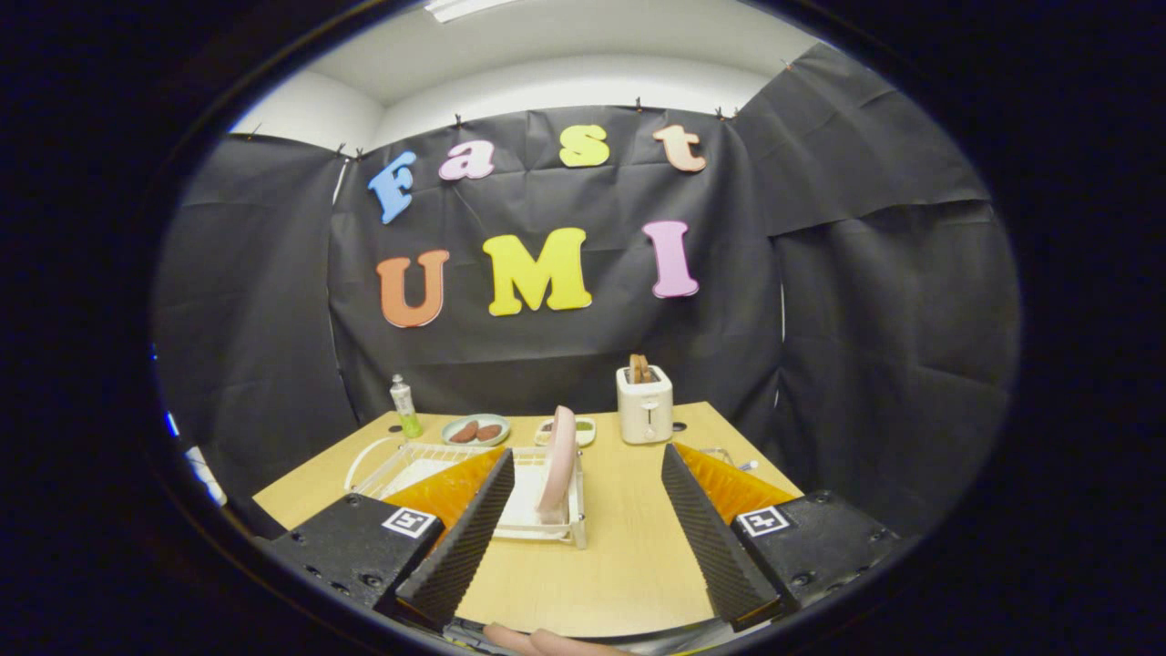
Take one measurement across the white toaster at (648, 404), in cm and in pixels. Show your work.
Actual span ≈ 12.7 cm
Endpoints: (617, 406), (672, 403)
Apparent span = √((672 - 617)² + (406 - 403)²) = 55 px
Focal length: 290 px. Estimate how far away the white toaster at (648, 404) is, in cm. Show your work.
Depth = focal length × actual span / apparent span = 290 × 12.7 / 55 = 67.0 cm
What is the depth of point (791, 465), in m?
0.829
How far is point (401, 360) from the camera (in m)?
0.949
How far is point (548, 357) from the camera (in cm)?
98.9
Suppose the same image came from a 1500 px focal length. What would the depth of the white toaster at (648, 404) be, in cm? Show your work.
Depth = focal length × actual span / apparent span = 1500 × 12.7 / 55 = 346.4 cm
